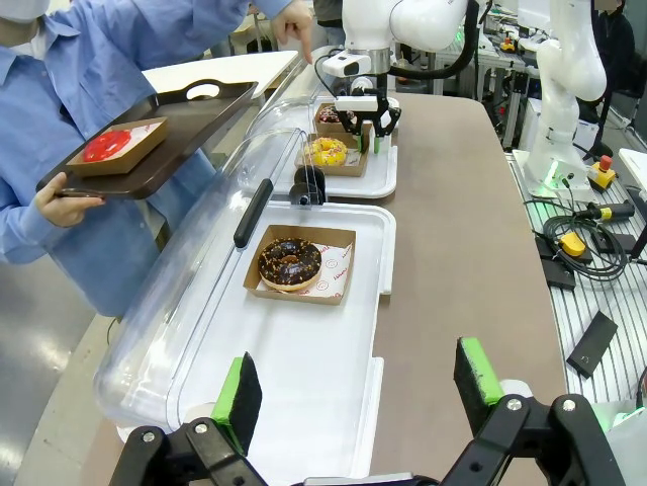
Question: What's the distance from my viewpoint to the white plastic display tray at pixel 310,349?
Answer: 45.4 cm

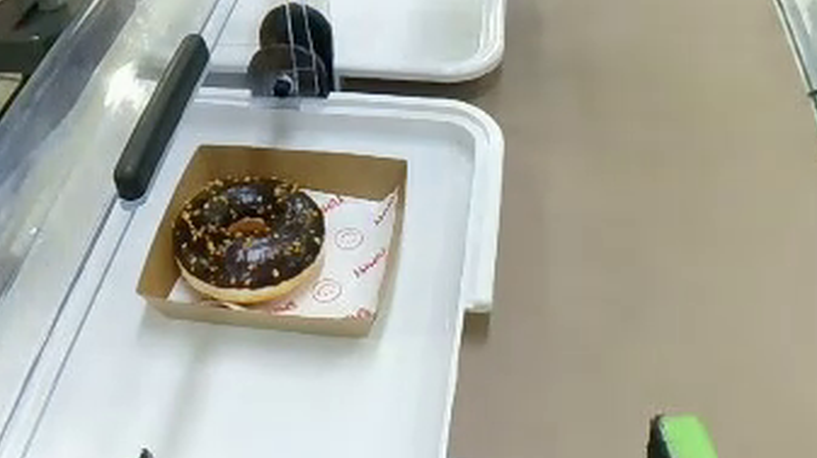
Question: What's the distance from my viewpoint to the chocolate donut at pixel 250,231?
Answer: 54.3 cm

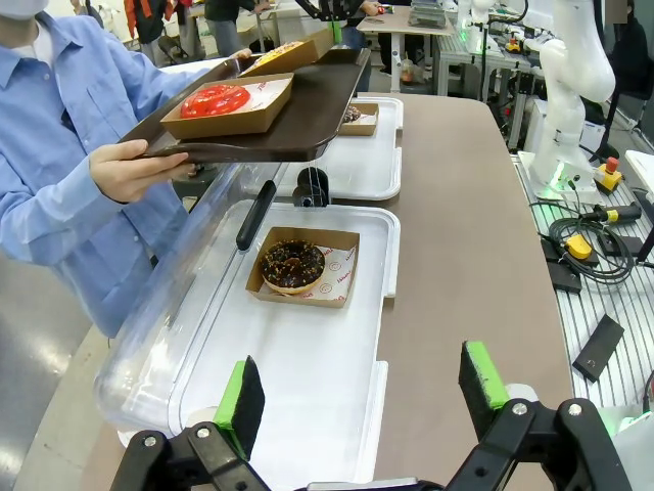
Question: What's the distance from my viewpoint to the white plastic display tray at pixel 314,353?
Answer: 45.3 cm

